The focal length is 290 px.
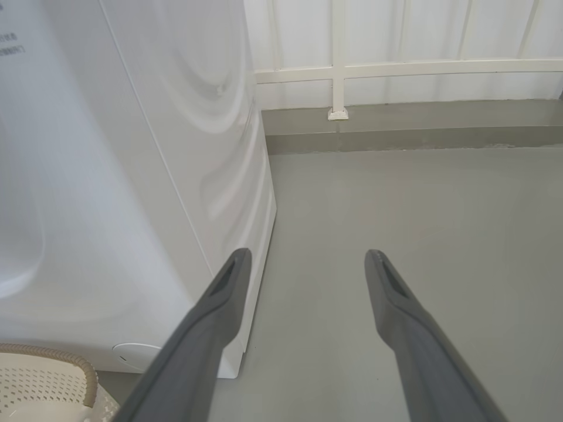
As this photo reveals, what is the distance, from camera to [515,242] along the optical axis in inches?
22.74

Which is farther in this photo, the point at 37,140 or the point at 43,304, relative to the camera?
the point at 43,304

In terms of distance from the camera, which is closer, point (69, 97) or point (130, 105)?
point (69, 97)

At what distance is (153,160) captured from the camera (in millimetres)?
245

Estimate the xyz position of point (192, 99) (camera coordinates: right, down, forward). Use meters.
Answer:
(-0.093, -0.116, 0.319)

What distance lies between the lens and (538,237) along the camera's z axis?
0.58 metres

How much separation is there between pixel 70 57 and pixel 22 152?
83 mm

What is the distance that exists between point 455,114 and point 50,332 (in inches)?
47.75

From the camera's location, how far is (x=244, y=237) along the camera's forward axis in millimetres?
488

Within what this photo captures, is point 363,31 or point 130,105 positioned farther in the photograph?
point 363,31

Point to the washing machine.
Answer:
(101, 206)

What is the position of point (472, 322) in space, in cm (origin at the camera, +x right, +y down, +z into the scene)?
(32.3, 18.7, 44.9)

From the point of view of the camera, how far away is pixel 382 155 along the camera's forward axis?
0.97 metres

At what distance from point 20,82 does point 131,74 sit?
6.6 cm

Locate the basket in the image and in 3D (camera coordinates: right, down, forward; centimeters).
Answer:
(13, 348), at (-36.5, 18.6, 38.5)

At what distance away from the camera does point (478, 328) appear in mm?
438

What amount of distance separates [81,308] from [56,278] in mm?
55

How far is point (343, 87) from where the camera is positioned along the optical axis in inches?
41.35

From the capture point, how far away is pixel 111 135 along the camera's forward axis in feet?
0.66
